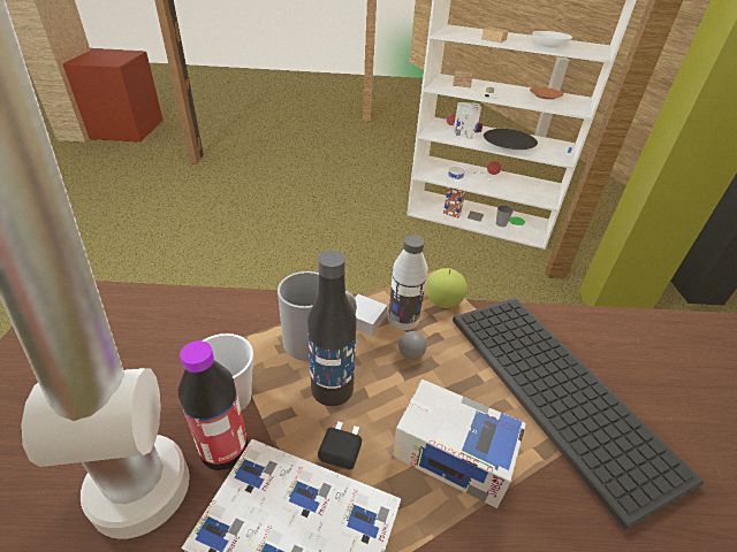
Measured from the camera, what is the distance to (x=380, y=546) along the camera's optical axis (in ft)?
1.541

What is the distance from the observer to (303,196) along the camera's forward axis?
2643 mm

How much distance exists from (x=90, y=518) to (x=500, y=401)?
507 millimetres

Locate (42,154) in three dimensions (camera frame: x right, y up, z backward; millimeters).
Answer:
(-218, 81, -299)

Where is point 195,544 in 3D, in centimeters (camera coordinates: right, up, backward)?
(-17.9, -27.8, -46.3)

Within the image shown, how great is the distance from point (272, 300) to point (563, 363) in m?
0.477

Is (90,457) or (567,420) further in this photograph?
(567,420)

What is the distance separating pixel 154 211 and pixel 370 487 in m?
2.324

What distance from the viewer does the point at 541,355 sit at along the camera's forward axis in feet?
2.234

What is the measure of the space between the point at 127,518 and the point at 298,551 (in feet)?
0.586

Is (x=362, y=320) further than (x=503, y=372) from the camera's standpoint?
Yes

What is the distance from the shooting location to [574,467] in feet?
1.829

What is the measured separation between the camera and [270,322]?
732mm

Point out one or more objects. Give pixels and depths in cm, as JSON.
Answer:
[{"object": "plug", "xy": [340, 447], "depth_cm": 54.0}, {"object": "keyboard", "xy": [579, 413], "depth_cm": 60.4}, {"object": "bottle", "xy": [211, 407], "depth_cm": 46.2}, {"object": "ball", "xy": [412, 345], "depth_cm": 65.8}]

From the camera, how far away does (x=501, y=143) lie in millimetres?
2213

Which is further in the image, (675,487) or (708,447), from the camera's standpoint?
(708,447)

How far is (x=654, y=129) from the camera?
62.26 inches

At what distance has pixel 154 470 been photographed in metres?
0.478
